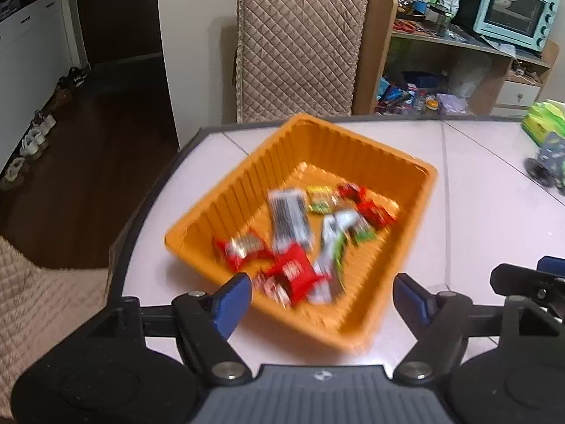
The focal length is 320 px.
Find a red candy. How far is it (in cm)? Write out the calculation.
Pixel: (377, 214)
Endpoints: (361, 202), (387, 225)
Span in the image = √((387 − 361)² + (225 − 202)²) = 35 px
True span ≈ 4.5 cm
Distance from the camera = focal length × true span / span in the image = 320 × 4.5 / 35 = 41.1 cm
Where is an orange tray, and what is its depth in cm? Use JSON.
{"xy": [310, 151], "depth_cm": 46.3}
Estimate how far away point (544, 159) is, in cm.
51.2
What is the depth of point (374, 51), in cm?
96.9
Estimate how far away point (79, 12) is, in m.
1.77
